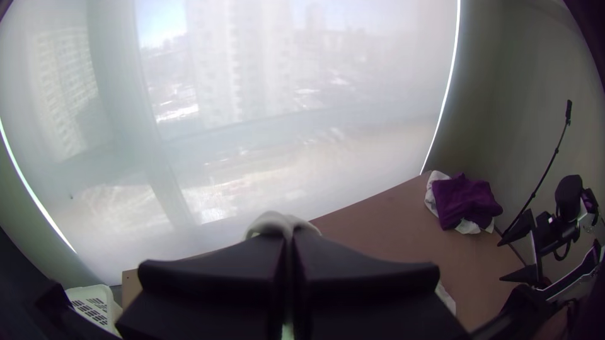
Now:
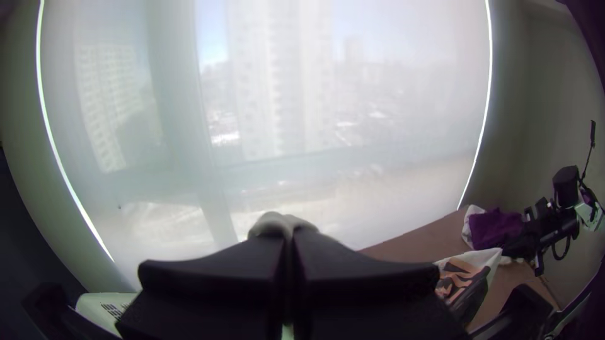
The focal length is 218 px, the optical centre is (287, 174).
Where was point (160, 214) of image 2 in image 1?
[109, 198]
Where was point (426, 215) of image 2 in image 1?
[386, 180]
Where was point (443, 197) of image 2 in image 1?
[404, 162]
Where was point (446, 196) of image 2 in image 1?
[407, 161]
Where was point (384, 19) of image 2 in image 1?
out of view
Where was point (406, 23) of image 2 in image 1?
out of view
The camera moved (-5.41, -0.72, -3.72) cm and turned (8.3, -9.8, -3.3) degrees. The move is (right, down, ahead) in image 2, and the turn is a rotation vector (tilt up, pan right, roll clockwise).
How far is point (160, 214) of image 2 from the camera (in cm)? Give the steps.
Match in image 1: (109, 198)
Lens distortion: too large to triangulate
Estimated depth ≈ 65.9 cm
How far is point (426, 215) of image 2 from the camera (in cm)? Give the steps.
Match in image 1: (386, 180)
Lens distortion: too large to triangulate
Estimated depth ≈ 95.8 cm
